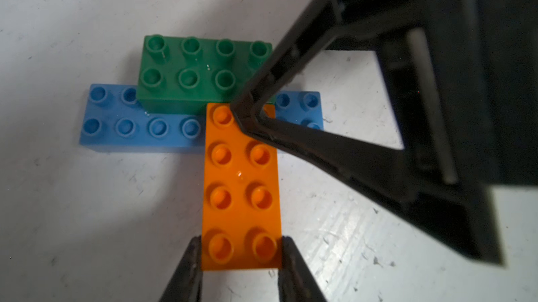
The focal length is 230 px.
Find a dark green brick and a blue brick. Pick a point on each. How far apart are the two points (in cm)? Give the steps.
Dark green brick: pixel (199, 72), depth ≈ 10.4 cm
Blue brick: pixel (135, 127), depth ≈ 10.9 cm
Difference across the image ≈ 4.0 cm
Depth difference = 10.9 - 10.4 = 0.5 cm
Distance = √(difference across the image² + depth difference²) = √(4.0² + 0.5²) = 4.0 cm
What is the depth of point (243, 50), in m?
0.109
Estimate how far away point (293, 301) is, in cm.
7.2
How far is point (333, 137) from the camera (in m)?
0.072
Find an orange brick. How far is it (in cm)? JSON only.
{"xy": [241, 188], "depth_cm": 9.1}
